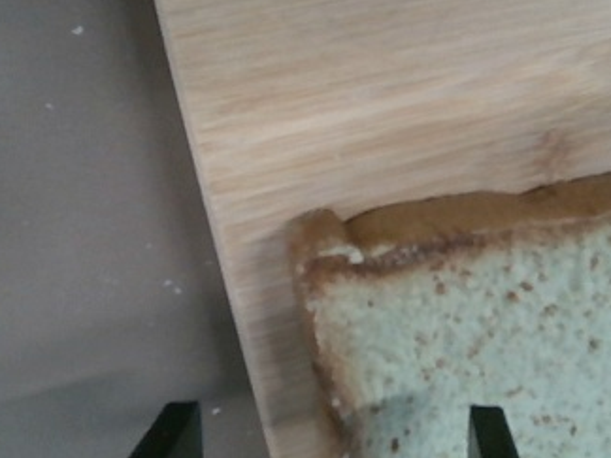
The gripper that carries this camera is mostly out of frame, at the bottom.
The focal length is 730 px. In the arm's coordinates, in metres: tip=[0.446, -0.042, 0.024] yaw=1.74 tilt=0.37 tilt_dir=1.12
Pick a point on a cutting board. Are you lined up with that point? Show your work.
Cutting board: at (536, 23)
Spot straight below the gripper: (338, 439)
Error right in the picture ~ 0.052 m
Error up in the picture ~ 0.089 m
Picture right, in the arm's axes = (cos(yaw), sin(yaw)) = (cos(1.74), sin(1.74)) = (-0.168, 0.986)
Picture up, in the arm's axes = (-sin(yaw), cos(yaw)) = (-0.986, -0.168)
Move = error right * picture right + error up * picture up = 0.052 * (-0.168, 0.986) + 0.089 * (-0.986, -0.168) = (-0.096, 0.036) m
New position = tip + move = (0.446, -0.042) + (-0.096, 0.036) = (0.350, -0.006) m
Distance to move = sqrt((-0.096)**2 + 0.036**2) = 0.103 m
Lined up (within 0.02 m)? 0.103 >= 0.02, so no
